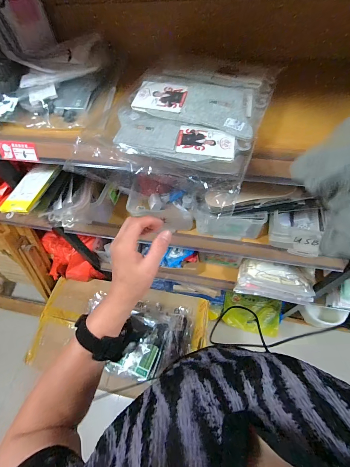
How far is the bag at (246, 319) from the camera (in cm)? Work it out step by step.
Edges: (223, 309), (280, 320)
Physical span ~ 30.0 cm
Apparent span = sqrt((280 - 223)**2 + (320 - 309)**2) = 58 px
Focal length ~ 240 px
Depth = focal length * physical span / apparent span = 240 * 30.0 / 58 = 124.1 cm
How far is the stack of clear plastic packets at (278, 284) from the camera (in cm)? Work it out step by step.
Edges: (237, 278), (314, 292)
Physical span ~ 29.6 cm
Apparent span = sqrt((314 - 237)**2 + (292 - 278)**2) = 78 px
Depth = focal length * physical span / apparent span = 240 * 29.6 / 78 = 91.1 cm
